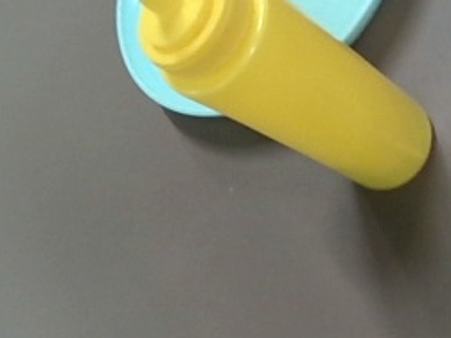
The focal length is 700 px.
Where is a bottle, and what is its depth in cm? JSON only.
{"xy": [230, 42], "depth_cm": 21.1}
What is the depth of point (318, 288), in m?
0.335
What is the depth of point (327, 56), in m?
0.248
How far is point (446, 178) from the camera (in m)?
0.314
